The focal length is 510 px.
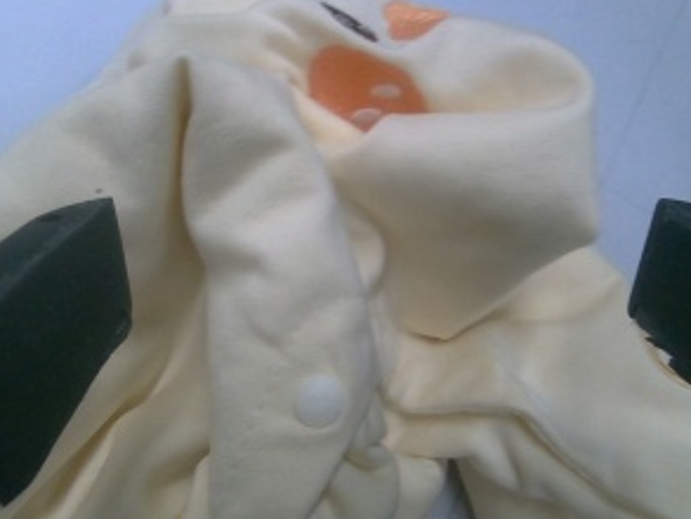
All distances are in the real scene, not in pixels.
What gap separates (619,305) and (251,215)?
0.346ft

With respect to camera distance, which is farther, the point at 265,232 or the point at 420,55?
the point at 420,55

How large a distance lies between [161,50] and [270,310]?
0.068 metres

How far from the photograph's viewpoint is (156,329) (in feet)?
0.398

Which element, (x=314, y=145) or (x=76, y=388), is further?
(x=314, y=145)

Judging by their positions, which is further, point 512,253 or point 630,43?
point 630,43

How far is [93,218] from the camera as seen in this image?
7.5cm

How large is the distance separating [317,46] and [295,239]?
0.051 metres

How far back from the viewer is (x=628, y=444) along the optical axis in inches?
4.53

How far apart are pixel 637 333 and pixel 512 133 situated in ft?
0.232

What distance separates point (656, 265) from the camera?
0.080m

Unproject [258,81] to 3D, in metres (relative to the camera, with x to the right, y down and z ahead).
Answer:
(-0.017, -0.034, 0.099)

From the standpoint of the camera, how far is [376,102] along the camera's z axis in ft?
0.391

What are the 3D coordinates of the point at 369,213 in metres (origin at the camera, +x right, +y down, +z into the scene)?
(0.005, -0.011, 0.119)

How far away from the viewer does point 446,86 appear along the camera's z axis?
0.383 feet

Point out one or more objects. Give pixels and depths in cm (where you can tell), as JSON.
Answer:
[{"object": "pale yellow garment", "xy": [366, 291]}, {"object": "white snap button", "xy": [319, 399], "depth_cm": 9.1}]

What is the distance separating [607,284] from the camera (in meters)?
0.145

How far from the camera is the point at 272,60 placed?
117mm
